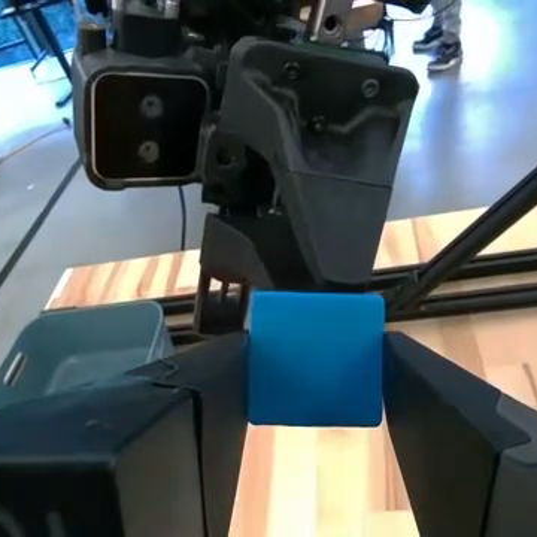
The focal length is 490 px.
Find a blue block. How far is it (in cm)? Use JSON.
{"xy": [315, 355], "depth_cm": 10.3}
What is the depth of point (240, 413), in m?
0.096
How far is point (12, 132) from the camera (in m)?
3.871
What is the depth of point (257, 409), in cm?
10.0
